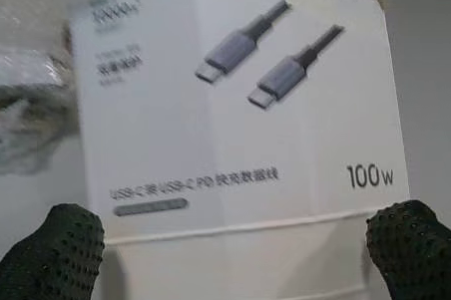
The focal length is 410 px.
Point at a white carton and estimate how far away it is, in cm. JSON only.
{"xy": [233, 202], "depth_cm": 10.4}
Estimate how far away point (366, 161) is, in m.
0.11
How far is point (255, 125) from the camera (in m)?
0.10
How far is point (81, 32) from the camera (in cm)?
12.0
